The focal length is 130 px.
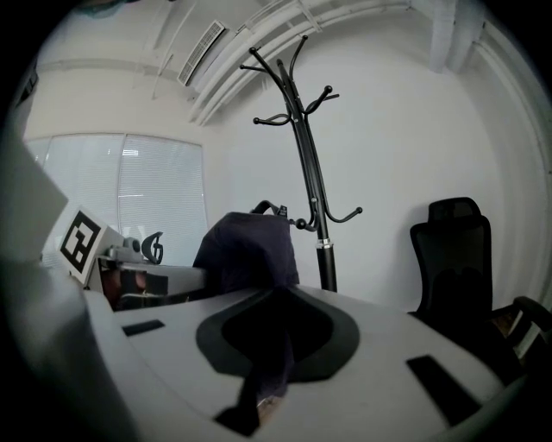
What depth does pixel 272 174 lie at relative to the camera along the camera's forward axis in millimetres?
1239

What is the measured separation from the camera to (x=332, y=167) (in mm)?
884

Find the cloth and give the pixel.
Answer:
(250, 249)

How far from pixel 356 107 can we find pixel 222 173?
5.771ft

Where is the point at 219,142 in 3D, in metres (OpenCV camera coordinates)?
(-0.959, -1.260, 1.834)

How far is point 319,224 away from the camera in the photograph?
1.102 ft

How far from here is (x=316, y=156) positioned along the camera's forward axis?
13.56 inches

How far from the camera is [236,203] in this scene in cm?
160.5

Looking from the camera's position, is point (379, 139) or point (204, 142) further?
point (204, 142)

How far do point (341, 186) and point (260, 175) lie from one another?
824 millimetres

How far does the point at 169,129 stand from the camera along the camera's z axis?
1307mm

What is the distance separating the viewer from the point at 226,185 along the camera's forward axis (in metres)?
1.73

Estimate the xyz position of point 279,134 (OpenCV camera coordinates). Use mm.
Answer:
(14, -835, 1145)

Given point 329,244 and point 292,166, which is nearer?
point 329,244

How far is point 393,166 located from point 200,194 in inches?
80.11

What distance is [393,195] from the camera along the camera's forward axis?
0.66 m

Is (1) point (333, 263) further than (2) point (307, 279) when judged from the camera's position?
No

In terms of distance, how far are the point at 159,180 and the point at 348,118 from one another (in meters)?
2.06
